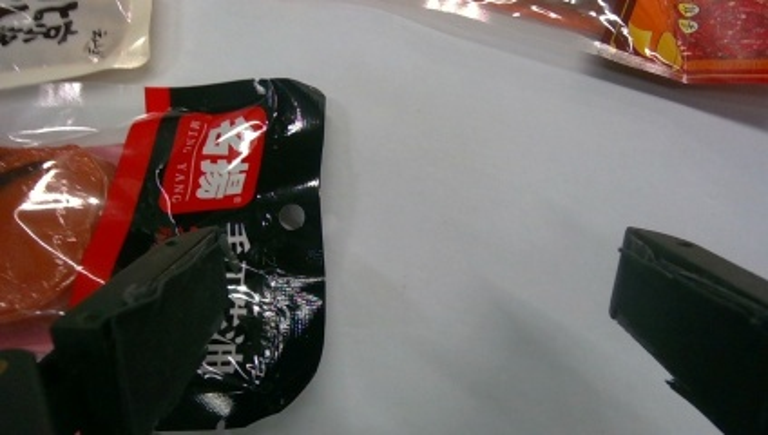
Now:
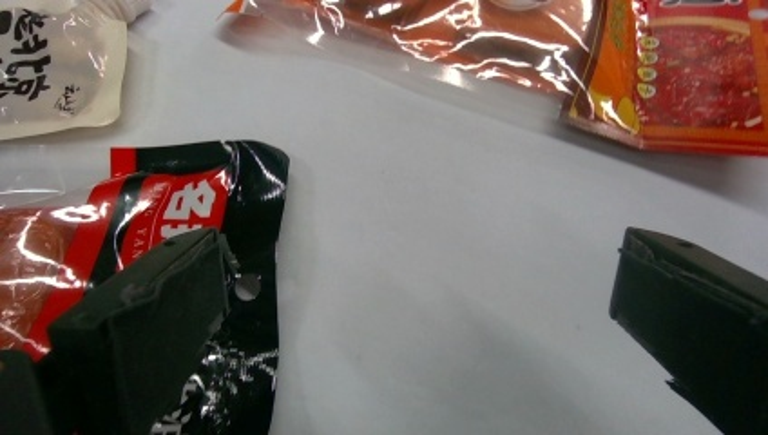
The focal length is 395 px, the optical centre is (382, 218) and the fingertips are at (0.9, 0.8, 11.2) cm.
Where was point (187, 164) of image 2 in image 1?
[222, 102]
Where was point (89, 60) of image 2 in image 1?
[116, 5]
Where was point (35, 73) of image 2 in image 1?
[61, 19]
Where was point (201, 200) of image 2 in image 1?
[239, 137]
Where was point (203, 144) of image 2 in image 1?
[238, 82]
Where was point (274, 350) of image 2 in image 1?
[321, 277]
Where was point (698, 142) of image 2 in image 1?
[745, 73]
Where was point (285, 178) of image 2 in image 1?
[322, 116]
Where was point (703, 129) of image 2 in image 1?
[750, 61]
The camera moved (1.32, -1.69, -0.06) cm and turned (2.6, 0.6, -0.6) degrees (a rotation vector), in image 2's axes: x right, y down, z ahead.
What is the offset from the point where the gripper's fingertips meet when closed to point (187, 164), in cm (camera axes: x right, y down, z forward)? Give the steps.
In image 1: (222, 102)
Lens distortion: small
Without the rotation = (222, 102) rotated by (-2.6, -0.6, 0.6) degrees = (220, 119)
Shift in y = 119 − 164 = -45 px
Pixels from centre = 119 − 218 = -99 px
Depth = (focal length × move down − pixels from centre × move ahead) / shift = (395 × (-1.69) − (-99) × (-0.06)) / (-45) = (-667.55 − 5.94) / (-45) = -673.49 / (-45) = 15.0 cm
Right of the camera = (x − centre x) × depth / focal length = (187 − 382) × 15.0 / 395 = -7.4 cm
Down from the camera = (y − centre y) × depth / focal length = (164 − 218) × 15.0 / 395 = -2.1 cm
From the fingertips = (right, down, depth) − fingertips = (-7.4, -2.1, 15.0) − (0.9, 0.8, 11.2) = (-8.3, -2.9, 3.8) cm
Between the fingers? no
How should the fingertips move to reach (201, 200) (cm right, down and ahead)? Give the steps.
In image 1: (239, 137)
Lens distortion: small
Without the rotation = (239, 137) rotated by (-2.6, -0.6, 0.6) degrees = (236, 154)
Shift in y = 154 − 200 = -46 px
Pixels from centre = 154 − 218 = -64 px
Depth = (focal length × move down − pixels from centre × move ahead) / shift = (395 × (-1.69) − (-64) × (-0.06)) / (-46) = (-667.55 − 3.84) / (-46) = -671.39 / (-46) = 14.6 cm
Right of the camera = (x − centre x) × depth / focal length = (201 − 382) × 14.6 / 395 = -6.7 cm
Down from the camera = (y − centre y) × depth / focal length = (200 − 218) × 14.6 / 395 = -0.7 cm
From the fingertips = (right, down, depth) − fingertips = (-6.7, -0.7, 14.6) − (0.9, 0.8, 11.2) = (-7.6, -1.5, 3.4) cm
Between the fingers? no
